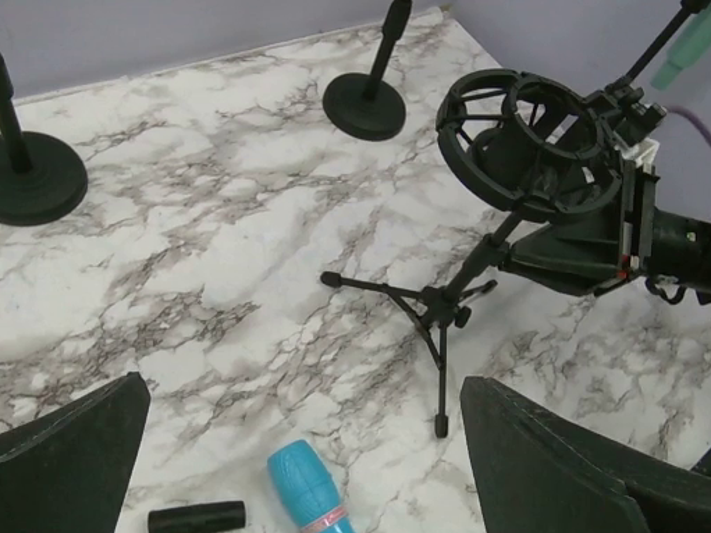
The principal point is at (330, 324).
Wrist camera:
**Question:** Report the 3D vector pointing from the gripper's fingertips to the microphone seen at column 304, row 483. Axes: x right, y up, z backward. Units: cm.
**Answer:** (-1.4, -10.4, -27.1)

